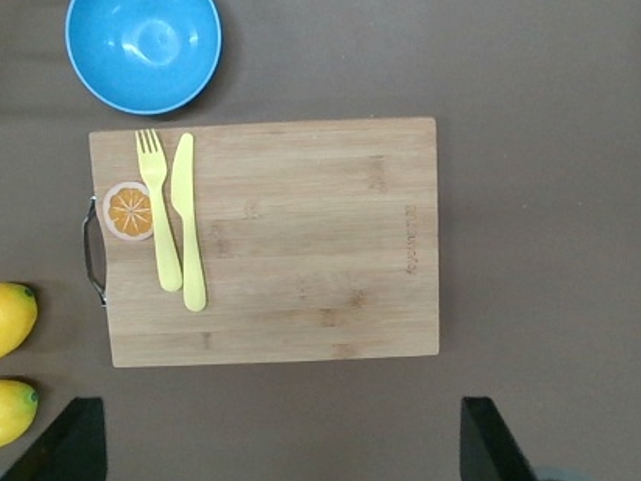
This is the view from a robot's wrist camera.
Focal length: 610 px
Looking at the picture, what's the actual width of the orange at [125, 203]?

45 millimetres

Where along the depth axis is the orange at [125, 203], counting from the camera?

576 millimetres

